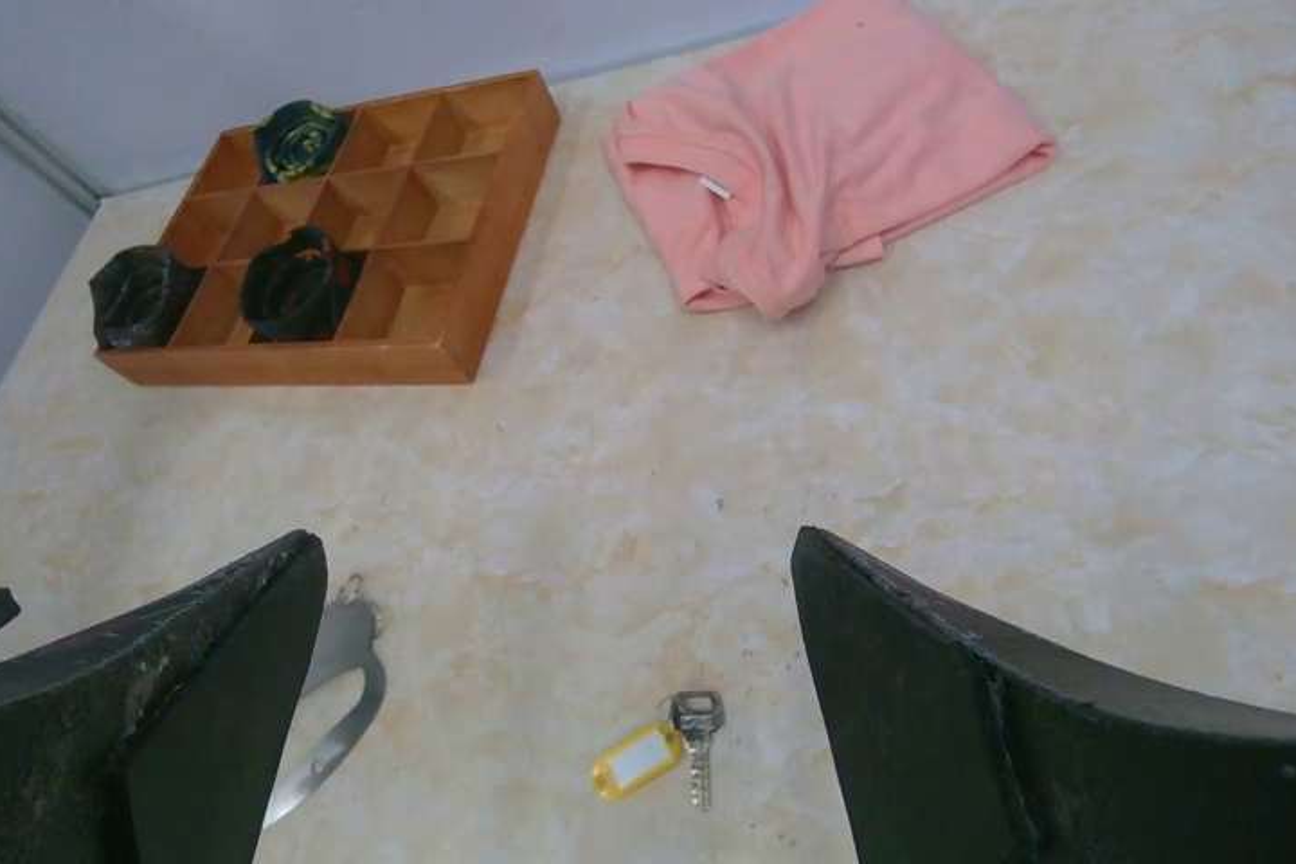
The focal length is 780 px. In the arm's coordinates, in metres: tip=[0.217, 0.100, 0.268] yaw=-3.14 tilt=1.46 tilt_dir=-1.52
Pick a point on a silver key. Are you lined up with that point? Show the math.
Silver key: pixel (699, 702)
Spot straight below the gripper: (773, 776)
Error right in the picture ≈ -0.031 m
Error up in the picture ≈ 0.035 m
Picture right, in the arm's axes = (cos(yaw), sin(yaw)) = (cos(-3.14), sin(-3.14)) = (-1.000, -0.002)
Picture up, in the arm's axes = (-sin(yaw), cos(yaw)) = (0.002, -1.000)
Move = error right * picture right + error up * picture up = -0.031 * (-1.000, -0.002) + 0.035 * (0.002, -1.000) = (0.031, -0.035) m
New position = tip + move = (0.217, 0.100) + (0.031, -0.035) = (0.248, 0.065) m
Length of the move = sqrt(0.031^2 + (-0.035)^2) = 0.047 m
Lined up (within 0.02 m)? 0.047 >= 0.02, so no
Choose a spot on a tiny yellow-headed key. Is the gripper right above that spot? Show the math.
Tiny yellow-headed key: pixel (645, 755)
Spot straight below the gripper: (773, 776)
Error right in the picture ≈ -0.059 m
Error up in the picture ≈ 0.013 m
Picture right, in the arm's axes = (cos(yaw), sin(yaw)) = (cos(-3.14), sin(-3.14)) = (-1.000, -0.002)
Picture up, in the arm's axes = (-sin(yaw), cos(yaw)) = (0.002, -1.000)
Move = error right * picture right + error up * picture up = -0.059 * (-1.000, -0.002) + 0.013 * (0.002, -1.000) = (0.059, -0.013) m
New position = tip + move = (0.217, 0.100) + (0.059, -0.013) = (0.276, 0.087) m
Length of the move = sqrt(0.059^2 + (-0.013)^2) = 0.060 m
Lined up (within 0.02 m)? 0.060 >= 0.02, so no
